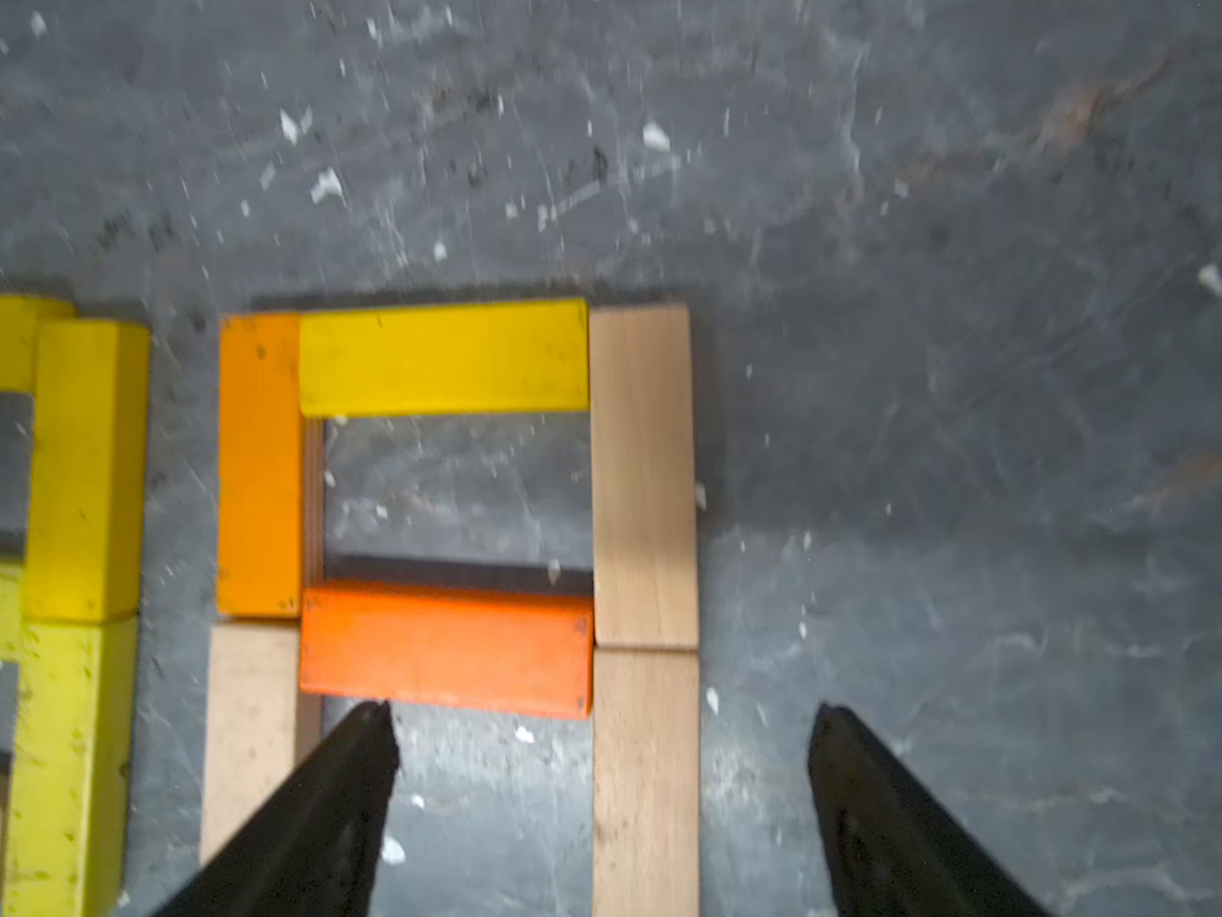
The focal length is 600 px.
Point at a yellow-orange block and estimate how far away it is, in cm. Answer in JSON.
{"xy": [484, 356], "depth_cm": 17.7}
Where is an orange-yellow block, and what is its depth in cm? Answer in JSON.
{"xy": [467, 648], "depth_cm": 17.5}
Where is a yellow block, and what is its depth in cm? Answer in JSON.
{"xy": [94, 356], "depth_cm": 19.4}
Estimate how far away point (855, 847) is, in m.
0.083
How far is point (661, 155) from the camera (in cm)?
18.8
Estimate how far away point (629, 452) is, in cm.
17.0
